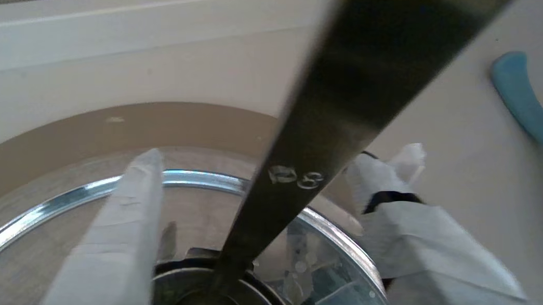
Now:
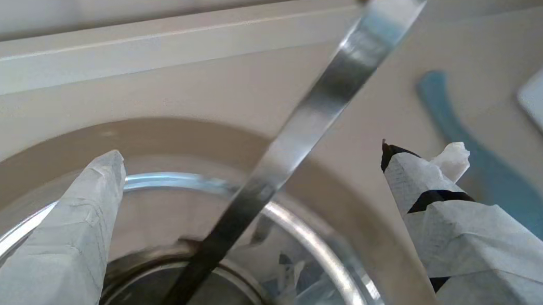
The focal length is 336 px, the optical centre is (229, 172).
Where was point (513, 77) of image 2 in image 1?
out of view
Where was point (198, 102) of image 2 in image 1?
[225, 84]
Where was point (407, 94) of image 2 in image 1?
[477, 80]
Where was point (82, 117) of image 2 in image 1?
[87, 99]
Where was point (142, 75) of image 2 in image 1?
[159, 52]
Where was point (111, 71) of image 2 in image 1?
[123, 46]
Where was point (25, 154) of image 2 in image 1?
[19, 140]
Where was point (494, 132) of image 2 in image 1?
out of view
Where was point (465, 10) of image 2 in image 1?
out of view
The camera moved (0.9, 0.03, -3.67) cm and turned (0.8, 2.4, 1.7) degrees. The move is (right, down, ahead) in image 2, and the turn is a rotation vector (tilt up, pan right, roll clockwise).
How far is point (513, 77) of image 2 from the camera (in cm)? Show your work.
In image 1: out of view, so can't triangulate
Depth by eye ≈ 25.2 cm
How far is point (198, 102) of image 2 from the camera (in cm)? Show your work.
In image 1: (225, 84)
Lens distortion: small
Corrected for the turn = (225, 84) rotated by (-0.8, -2.4, -1.7) degrees = (208, 89)
Shift in y = 89 - 102 = -13 px
Pixels from centre = 89 - 172 = -83 px
Depth = (focal length · move down - pixels from centre · move ahead) / shift = (336 · 0.03 - (-83) · (-3.67)) / (-13) = (10.08 - 304.61) / (-13) = -294.53 / (-13) = 22.7 cm
